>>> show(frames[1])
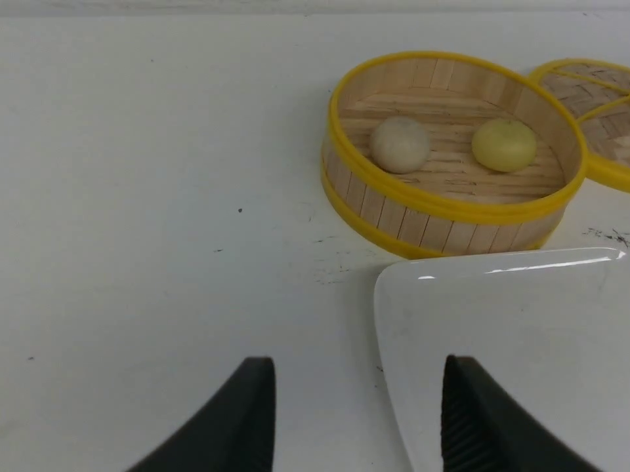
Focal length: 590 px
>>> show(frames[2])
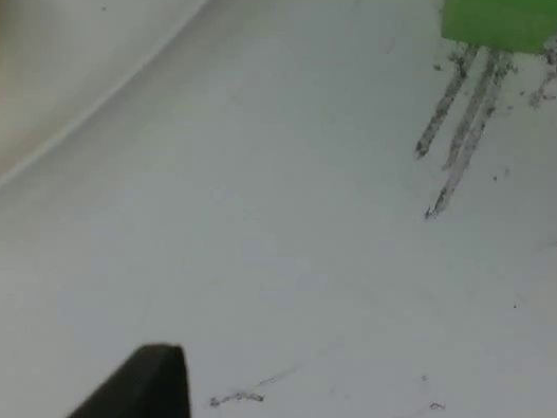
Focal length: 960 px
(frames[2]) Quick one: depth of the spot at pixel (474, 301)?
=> 316 millimetres
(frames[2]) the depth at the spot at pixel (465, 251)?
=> 319 millimetres
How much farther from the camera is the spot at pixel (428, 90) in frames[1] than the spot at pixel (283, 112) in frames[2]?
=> 271 millimetres
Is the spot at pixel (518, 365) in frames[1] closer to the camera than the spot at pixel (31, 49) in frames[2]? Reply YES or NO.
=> NO
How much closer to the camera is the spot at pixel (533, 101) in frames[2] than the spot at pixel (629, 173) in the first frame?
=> 231 millimetres
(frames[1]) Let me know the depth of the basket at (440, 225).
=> 448 millimetres
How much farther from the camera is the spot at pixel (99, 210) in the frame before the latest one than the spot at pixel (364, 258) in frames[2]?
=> 163 millimetres
